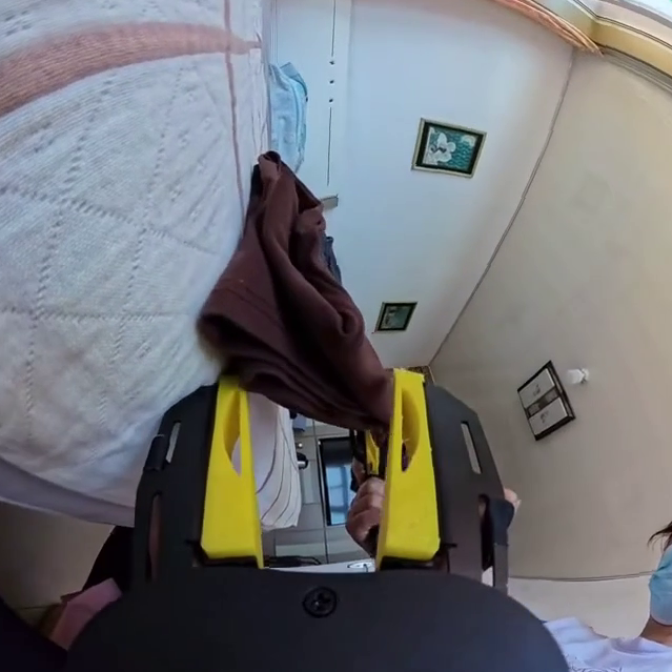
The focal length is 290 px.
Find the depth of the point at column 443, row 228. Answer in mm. Approximately 3071 millimetres.
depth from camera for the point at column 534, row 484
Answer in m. Approximately 2.639 metres.
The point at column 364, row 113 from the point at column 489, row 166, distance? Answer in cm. Approximately 136.0 centimetres.
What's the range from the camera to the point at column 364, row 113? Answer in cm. Approximately 202.4 centimetres.
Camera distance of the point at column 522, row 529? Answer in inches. Approximately 104.3 inches.
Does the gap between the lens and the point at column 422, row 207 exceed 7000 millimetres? Nope.
